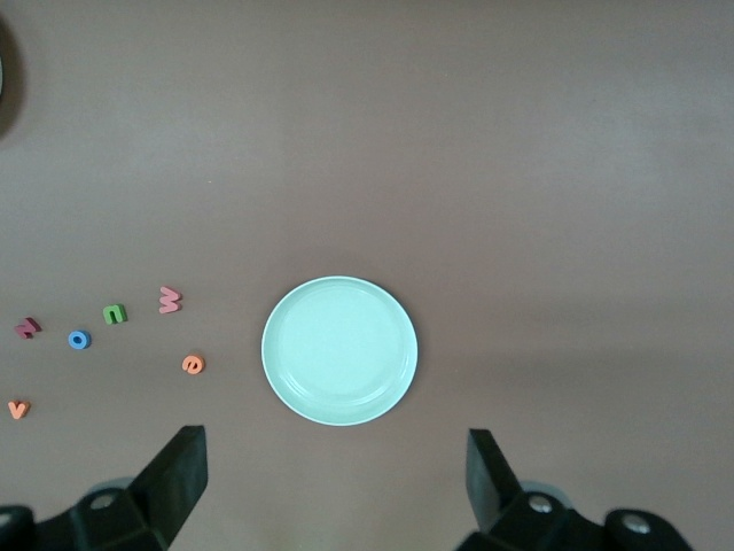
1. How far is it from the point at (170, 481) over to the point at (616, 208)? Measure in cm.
57.8
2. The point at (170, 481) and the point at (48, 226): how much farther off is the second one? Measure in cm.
44.9
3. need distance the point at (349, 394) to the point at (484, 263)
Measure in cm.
24.7
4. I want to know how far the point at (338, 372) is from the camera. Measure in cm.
58.8
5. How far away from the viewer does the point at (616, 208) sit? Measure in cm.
54.9
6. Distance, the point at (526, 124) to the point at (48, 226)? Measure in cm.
61.9
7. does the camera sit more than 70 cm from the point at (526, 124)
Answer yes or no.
no
